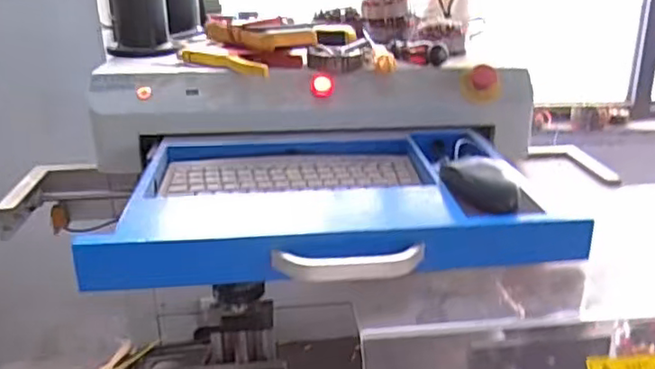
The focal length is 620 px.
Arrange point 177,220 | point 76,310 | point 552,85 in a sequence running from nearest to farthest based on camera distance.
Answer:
1. point 177,220
2. point 76,310
3. point 552,85

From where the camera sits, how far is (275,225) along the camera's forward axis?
0.602 m

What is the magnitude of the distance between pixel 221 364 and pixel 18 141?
109.0cm

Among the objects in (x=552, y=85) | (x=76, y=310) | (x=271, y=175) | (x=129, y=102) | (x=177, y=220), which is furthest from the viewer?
(x=552, y=85)

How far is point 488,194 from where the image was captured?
0.608 m

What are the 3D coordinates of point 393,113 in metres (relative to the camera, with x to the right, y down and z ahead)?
(0.090, -0.096, 0.840)

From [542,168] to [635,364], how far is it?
404 millimetres

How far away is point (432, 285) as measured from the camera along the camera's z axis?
3.391 feet

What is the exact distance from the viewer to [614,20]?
5.487 feet

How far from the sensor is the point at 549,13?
5.936ft

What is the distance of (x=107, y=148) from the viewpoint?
0.819 m

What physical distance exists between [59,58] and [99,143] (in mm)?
837

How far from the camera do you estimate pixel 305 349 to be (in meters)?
0.984

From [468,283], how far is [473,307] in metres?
0.049

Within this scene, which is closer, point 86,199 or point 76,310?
point 86,199

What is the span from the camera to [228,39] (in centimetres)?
89.7

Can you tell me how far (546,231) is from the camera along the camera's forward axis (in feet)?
1.968

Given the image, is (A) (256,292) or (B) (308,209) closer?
(B) (308,209)

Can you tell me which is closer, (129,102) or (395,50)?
(129,102)

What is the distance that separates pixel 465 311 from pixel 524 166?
25.4cm

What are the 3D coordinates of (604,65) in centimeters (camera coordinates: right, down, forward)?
(79.0, -34.0, 172.2)

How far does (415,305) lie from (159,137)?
0.488 m

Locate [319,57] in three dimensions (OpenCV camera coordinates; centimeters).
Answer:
(-1.0, -17.5, 85.5)
